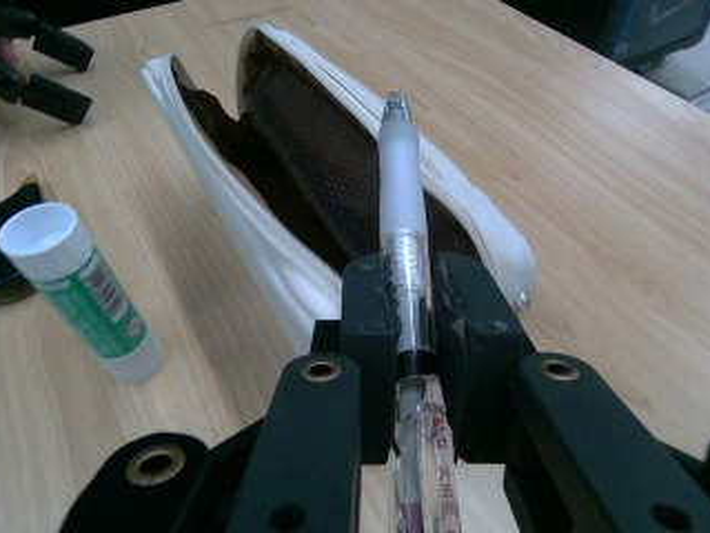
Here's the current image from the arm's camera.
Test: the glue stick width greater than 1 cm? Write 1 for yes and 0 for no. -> 1
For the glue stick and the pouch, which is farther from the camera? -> The pouch.
